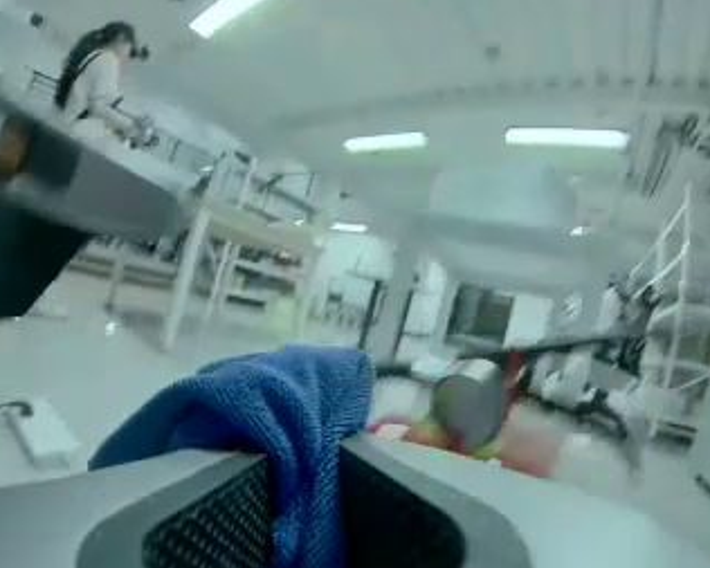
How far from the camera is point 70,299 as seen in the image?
1742 mm

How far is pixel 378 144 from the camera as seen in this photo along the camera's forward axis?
159.78 inches

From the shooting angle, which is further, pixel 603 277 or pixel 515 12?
pixel 515 12

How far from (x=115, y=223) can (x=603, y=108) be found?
3.992 m

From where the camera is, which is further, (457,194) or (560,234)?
(457,194)

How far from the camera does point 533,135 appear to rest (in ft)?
9.901

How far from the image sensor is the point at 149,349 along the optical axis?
1.421m

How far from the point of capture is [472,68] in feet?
9.343

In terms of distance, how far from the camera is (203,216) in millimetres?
1426

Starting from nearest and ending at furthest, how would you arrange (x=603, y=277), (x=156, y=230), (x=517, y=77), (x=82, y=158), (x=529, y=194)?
(x=82, y=158) < (x=156, y=230) < (x=603, y=277) < (x=529, y=194) < (x=517, y=77)

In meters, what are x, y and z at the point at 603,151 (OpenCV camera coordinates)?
(2.925, -1.496, 3.402)

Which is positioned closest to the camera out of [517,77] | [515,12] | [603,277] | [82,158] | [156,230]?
[82,158]

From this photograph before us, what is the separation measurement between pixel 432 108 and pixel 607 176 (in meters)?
2.547

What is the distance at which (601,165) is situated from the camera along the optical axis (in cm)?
366.5

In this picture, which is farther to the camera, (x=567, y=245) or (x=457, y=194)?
(x=457, y=194)

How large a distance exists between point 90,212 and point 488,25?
3.227 metres

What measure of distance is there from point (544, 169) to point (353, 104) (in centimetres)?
363.3

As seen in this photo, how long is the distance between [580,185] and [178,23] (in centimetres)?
542.9

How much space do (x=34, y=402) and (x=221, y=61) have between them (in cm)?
407.9

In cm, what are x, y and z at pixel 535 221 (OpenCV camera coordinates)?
(50.0, -16.8, 88.3)

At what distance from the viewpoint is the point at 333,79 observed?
3476 millimetres

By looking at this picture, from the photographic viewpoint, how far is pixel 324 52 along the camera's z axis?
3.036 meters

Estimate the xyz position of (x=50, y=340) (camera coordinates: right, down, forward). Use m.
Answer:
(-1.201, 0.240, 1.038)
